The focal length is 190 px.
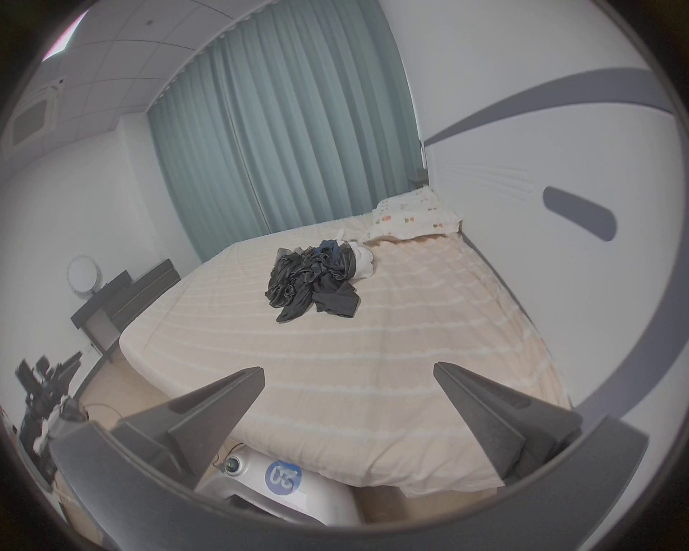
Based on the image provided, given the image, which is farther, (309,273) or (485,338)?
(309,273)

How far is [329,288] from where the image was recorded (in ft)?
1.979

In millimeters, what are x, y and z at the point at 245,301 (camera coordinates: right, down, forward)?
(-407, 107, 712)

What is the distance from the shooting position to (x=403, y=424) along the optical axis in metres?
0.240

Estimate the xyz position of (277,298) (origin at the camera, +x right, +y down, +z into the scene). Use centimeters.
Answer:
(-23.1, 7.9, 62.4)

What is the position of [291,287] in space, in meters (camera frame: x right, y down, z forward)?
(-0.183, 0.041, 0.642)

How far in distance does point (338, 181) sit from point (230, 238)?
64.92 inches

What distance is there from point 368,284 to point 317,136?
1.560 metres

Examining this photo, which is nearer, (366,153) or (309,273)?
(309,273)

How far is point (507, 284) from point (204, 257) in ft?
11.345

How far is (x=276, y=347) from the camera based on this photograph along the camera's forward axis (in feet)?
1.526

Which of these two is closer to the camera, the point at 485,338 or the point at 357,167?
the point at 485,338

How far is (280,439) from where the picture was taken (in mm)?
268

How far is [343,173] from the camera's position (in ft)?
5.171

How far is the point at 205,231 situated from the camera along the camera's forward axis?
89.32 inches

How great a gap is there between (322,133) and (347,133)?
228mm

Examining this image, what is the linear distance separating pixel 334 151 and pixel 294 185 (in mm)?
525

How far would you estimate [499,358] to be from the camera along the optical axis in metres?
0.273

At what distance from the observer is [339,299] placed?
1.809 feet

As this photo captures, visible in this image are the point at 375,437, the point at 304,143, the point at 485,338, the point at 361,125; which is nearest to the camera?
the point at 375,437

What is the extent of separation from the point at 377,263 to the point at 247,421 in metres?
0.625

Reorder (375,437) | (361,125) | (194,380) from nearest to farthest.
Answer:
(375,437)
(194,380)
(361,125)

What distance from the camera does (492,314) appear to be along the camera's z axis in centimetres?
35.8
